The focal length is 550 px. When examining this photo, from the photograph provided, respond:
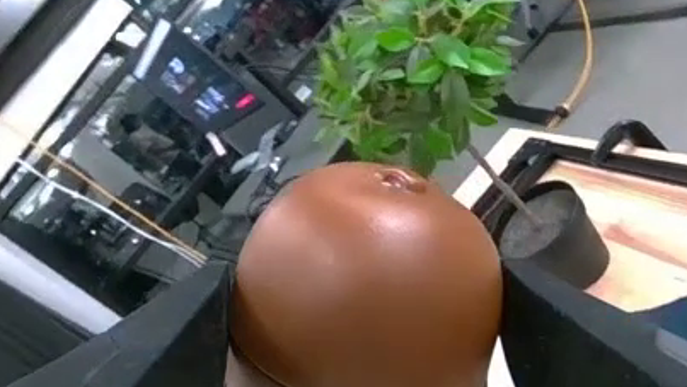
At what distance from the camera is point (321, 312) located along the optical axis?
0.301ft

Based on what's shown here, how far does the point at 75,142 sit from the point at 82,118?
0.158m

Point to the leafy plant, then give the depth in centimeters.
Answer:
(425,53), 48.9 centimeters

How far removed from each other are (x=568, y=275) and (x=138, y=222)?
3.166m

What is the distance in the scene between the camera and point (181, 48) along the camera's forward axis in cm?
133.1

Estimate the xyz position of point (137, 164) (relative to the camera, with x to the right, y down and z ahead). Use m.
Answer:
(-1.307, -0.183, 3.437)

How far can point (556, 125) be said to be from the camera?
2547 mm

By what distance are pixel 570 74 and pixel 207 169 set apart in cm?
207.2

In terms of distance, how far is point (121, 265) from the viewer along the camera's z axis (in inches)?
138.19

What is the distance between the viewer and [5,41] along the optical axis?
9.562ft

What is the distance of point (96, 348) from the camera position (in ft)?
0.225

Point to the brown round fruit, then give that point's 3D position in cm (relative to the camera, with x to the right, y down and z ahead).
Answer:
[365,316], at (0.4, 2.0, 9.1)

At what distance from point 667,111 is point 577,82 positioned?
637 millimetres

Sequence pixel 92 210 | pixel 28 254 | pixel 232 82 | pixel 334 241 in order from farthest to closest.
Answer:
pixel 92 210 → pixel 28 254 → pixel 232 82 → pixel 334 241

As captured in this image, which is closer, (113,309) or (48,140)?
(48,140)

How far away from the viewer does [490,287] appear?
0.328 ft

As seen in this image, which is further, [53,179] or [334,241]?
[53,179]

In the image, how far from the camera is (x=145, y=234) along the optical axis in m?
3.349

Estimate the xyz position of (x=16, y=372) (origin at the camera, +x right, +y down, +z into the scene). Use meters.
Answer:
(-1.671, 0.913, 2.727)
